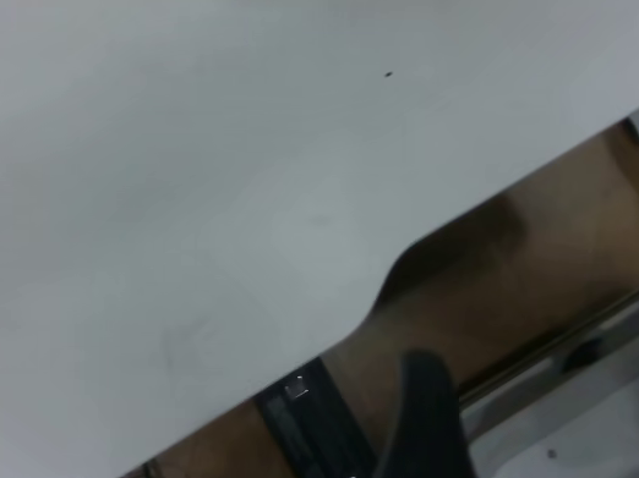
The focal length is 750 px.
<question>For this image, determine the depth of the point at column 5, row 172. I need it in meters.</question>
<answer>approximately 0.392 m</answer>
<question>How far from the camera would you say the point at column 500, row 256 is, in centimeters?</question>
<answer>approximately 123.6 cm</answer>
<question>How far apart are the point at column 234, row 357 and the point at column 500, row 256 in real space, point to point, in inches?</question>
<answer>approximately 36.1 in</answer>
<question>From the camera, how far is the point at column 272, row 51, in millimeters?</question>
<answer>approximately 413 mm</answer>
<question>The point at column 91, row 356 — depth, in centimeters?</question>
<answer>approximately 38.0 cm</answer>
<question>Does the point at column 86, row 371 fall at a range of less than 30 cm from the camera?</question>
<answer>no</answer>
